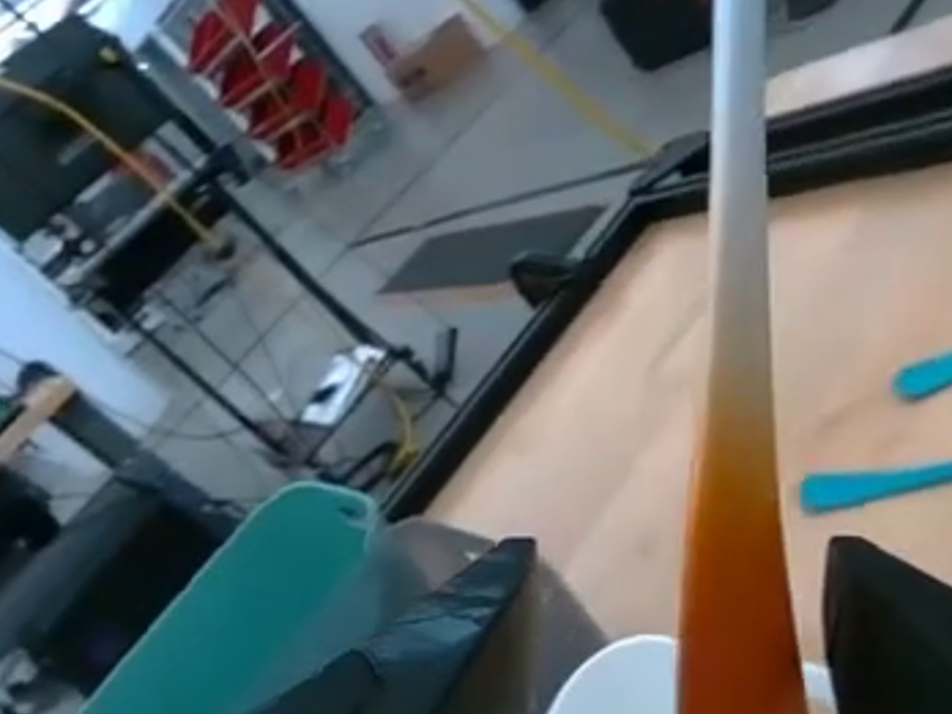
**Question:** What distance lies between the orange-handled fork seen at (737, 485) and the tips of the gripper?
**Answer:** 2.0 centimeters away.

